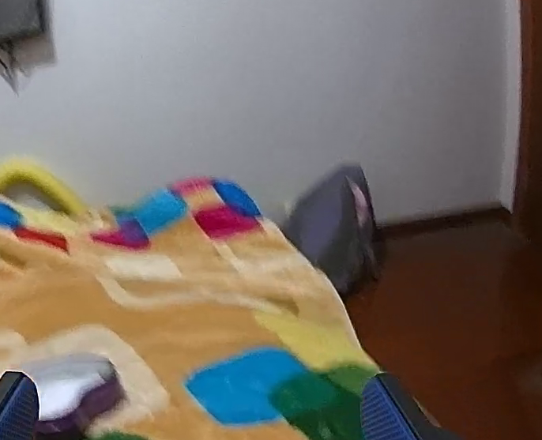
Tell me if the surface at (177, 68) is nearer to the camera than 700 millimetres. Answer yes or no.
no
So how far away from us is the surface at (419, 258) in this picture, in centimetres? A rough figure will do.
The camera is 191 centimetres from the surface at (419, 258).
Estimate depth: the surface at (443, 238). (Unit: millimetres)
Roughly 2061 millimetres from the viewpoint.
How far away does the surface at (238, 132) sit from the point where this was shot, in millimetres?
It's about 1711 millimetres away.
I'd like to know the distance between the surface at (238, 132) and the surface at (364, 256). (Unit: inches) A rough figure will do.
About 24 inches apart.
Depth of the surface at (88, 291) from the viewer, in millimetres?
I'd say 542 millimetres.
